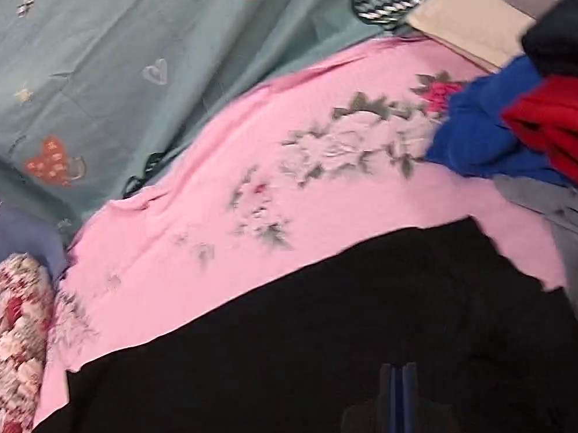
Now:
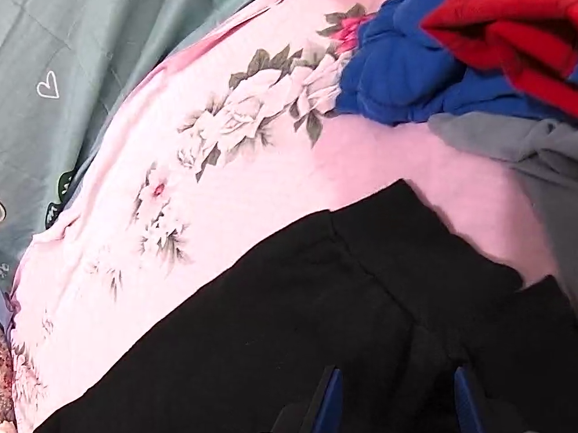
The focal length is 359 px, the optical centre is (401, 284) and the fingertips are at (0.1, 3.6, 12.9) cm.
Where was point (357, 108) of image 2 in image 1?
[443, 160]
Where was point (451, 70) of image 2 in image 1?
[513, 145]
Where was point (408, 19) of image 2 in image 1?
[491, 105]
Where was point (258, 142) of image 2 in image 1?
[359, 169]
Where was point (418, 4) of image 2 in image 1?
[499, 94]
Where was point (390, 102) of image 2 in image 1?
[469, 161]
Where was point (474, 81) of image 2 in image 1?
[527, 155]
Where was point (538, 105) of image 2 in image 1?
[565, 178]
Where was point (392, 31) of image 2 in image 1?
[476, 107]
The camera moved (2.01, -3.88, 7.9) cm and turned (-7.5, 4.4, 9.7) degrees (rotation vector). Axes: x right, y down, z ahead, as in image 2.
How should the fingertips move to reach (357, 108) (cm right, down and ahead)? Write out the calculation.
In image 1: (443, 160)
Lens distortion: too large to triangulate
Depth ≈ 21.6 cm
Right of the camera ≈ -2.9 cm
Down from the camera ≈ -11.7 cm
From the fingertips = (right, down, depth) - fingertips = (-2.9, -11.7, 21.6) - (0.1, 3.6, 12.9) = (-3.0, -15.3, 8.7) cm
Between the fingers? no
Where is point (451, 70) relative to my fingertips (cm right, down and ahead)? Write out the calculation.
In image 1: (513, 145)
Lens distortion: too large to triangulate
Depth ≈ 17.3 cm
Right of the camera ≈ 2.8 cm
Down from the camera ≈ -12.0 cm
From the fingertips = (right, down, depth) - fingertips = (2.8, -12.0, 17.3) - (0.1, 3.6, 12.9) = (2.7, -15.6, 4.4) cm
Between the fingers? no
